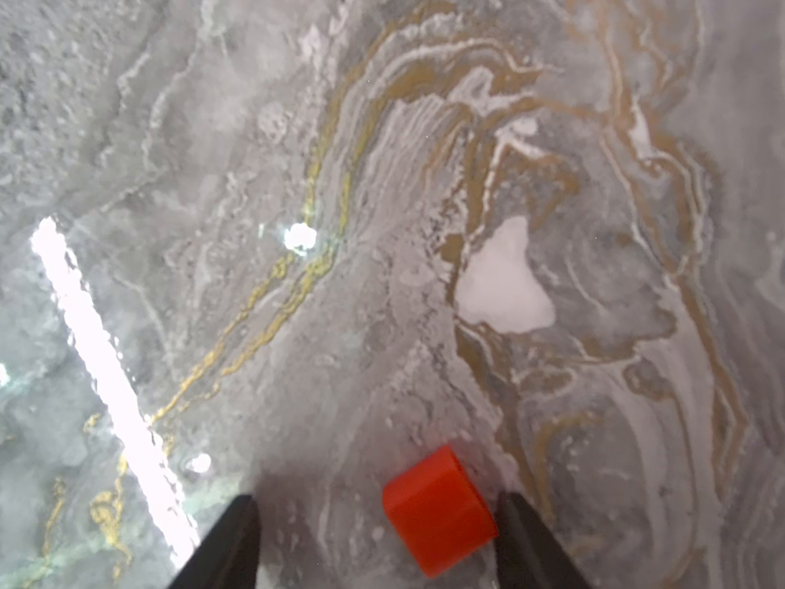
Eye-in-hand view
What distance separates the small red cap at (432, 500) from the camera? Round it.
4 inches
